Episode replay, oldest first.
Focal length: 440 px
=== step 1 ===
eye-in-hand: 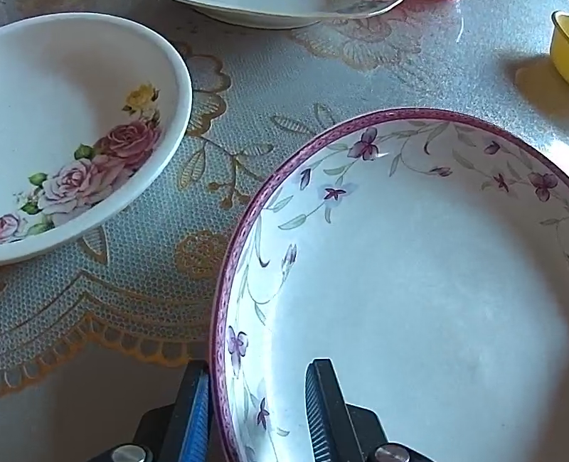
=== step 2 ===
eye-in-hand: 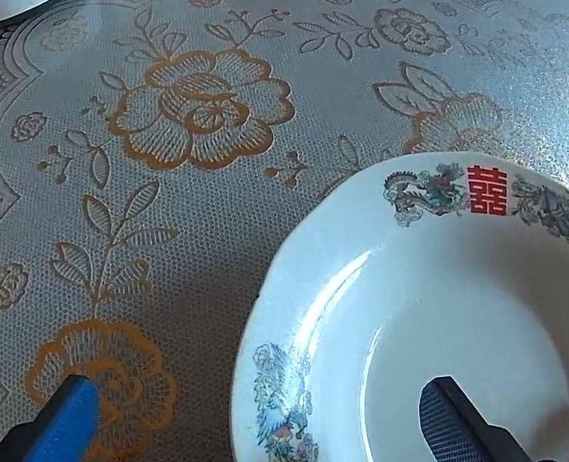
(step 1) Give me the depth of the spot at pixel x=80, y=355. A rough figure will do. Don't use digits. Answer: Five inches.
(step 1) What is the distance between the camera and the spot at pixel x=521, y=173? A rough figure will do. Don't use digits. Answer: Seven inches.
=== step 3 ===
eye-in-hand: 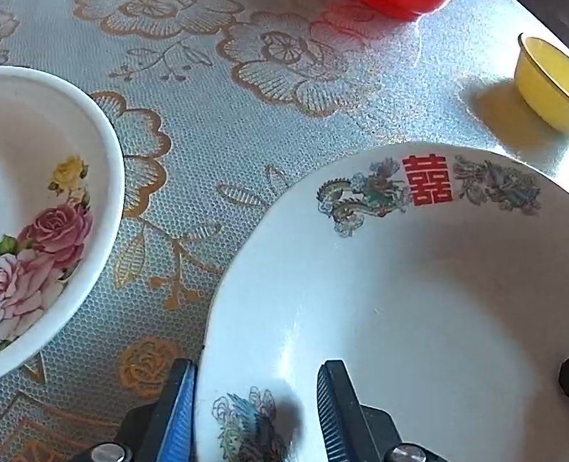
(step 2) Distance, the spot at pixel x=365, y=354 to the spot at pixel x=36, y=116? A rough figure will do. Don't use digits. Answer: Eight inches.
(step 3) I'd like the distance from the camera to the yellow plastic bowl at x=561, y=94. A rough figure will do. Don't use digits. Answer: Eleven inches.
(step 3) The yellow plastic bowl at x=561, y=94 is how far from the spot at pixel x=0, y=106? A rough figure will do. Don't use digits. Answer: Fourteen inches.
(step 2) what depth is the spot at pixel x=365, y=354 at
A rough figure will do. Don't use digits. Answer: Six inches.
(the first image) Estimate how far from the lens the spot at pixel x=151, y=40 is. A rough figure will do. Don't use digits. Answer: Eight inches.
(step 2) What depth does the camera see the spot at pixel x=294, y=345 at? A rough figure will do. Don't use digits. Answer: Five inches.
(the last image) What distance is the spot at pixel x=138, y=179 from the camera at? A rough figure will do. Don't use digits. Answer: Seven inches.
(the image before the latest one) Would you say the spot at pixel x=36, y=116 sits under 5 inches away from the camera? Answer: No.
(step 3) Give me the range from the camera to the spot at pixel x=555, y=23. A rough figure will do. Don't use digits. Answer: Seventy-seven inches.
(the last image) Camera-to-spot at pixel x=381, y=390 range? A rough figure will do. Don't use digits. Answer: Six inches.
